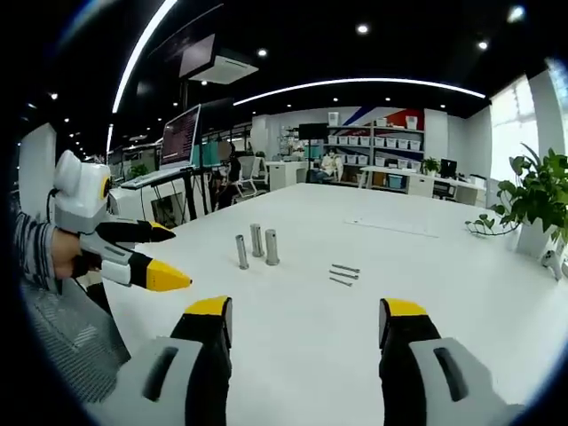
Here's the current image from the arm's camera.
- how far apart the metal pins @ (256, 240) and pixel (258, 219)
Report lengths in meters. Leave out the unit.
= 0.218
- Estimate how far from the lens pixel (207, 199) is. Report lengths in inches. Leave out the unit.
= 84.2
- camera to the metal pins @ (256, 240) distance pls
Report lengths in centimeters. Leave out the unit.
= 36.0
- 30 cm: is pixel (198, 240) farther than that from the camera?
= Yes.
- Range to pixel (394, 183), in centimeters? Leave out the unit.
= 424.1
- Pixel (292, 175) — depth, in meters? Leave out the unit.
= 3.879
